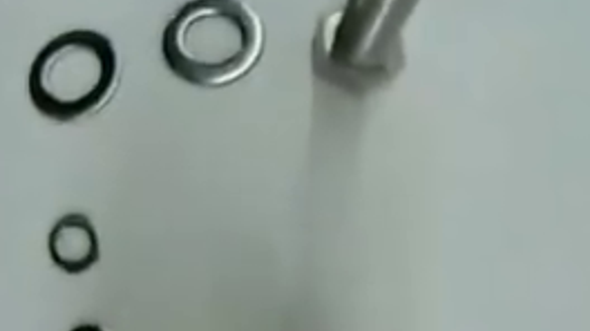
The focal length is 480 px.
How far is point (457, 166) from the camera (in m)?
0.16
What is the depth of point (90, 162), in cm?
14.7
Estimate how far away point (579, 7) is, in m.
0.19
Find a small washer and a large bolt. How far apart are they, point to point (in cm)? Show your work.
Small washer: at (184, 63), depth: about 15.8 cm
Large bolt: at (358, 57), depth: about 15.0 cm
Difference in the image plane: about 5.9 cm
Depth difference = 15.8 - 15.0 = 0.8 cm
Total distance = sqrt(difference in the image plane^2 + depth difference^2) = sqrt(5.9^2 + 0.8^2) = 6.0 cm
